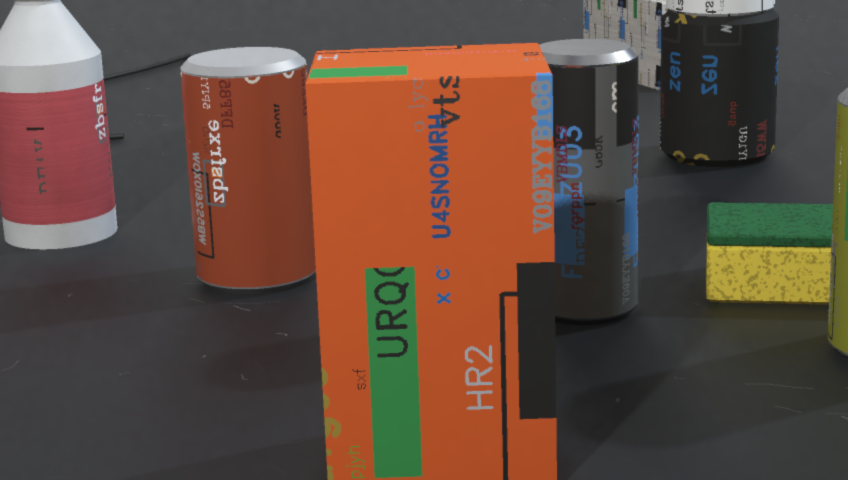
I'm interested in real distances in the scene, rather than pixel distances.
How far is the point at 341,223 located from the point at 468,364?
0.07 m

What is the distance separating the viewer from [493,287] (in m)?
0.59

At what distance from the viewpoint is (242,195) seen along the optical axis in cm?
83.3

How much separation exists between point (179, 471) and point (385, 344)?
0.358 ft

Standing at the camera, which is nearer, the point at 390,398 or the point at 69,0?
the point at 390,398

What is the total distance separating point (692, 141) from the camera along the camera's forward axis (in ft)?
3.52

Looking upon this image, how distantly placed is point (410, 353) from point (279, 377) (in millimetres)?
153

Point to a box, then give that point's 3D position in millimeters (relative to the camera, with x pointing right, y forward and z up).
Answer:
(435,261), at (4, 588, -8)

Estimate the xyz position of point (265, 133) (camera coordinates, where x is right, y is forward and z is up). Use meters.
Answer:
(-0.082, 0.826, 0.055)

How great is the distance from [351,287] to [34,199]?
40.2 cm

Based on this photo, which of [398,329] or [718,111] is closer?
[398,329]

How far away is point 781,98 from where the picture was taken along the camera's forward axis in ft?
4.18

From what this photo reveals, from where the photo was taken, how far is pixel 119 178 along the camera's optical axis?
110.1 cm

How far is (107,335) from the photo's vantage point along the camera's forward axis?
2.621 ft

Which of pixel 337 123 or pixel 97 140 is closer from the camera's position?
pixel 337 123

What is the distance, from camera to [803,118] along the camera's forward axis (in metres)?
1.21

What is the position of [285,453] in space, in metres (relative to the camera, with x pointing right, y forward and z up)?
(-0.057, 0.656, -0.087)

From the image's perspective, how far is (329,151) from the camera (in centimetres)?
57.6
